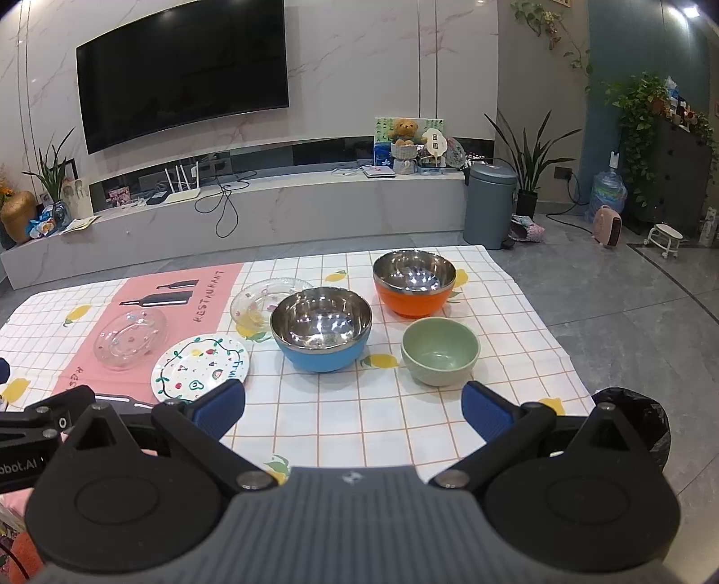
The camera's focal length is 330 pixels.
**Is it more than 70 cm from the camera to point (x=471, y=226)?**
Yes.

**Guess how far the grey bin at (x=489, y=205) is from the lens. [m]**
Roughly 1.498 m.

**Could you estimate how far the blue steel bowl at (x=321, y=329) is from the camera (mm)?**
Its depth is about 453 mm.

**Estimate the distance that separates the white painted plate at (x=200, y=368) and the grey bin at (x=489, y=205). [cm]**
approx 148.5 cm

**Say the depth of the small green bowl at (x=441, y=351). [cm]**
Roughly 44.1 cm from the viewpoint.

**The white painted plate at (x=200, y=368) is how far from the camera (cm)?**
43.6 cm or so.

